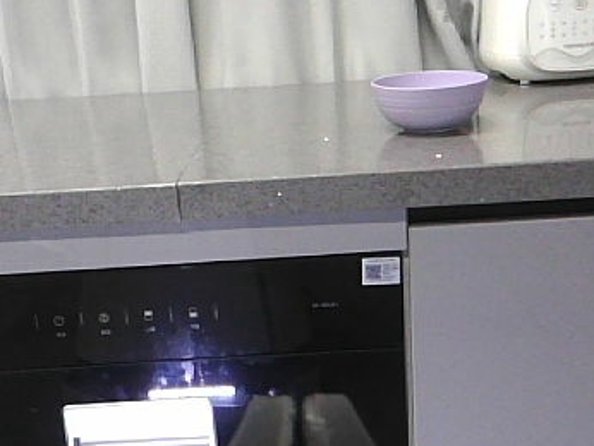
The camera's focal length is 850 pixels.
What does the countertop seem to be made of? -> It looks like speckled grey stone or a stone-like composite.
Looking at this photo, what's the depth of the bowl located at column 431, row 98? In meters, please. Round it. Just the number. -> 0.94
Find the depth of the spot at column 157, row 259. In meters, please. Round it. Just the number. -> 0.89
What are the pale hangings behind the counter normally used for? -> Curtains like these are normally used to cover a window or screen off a space.
the depth at the spot at column 397, row 206? In meters, please. Round it. Just the number. -> 0.85
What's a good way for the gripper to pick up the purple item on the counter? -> Gently pinch its rim.
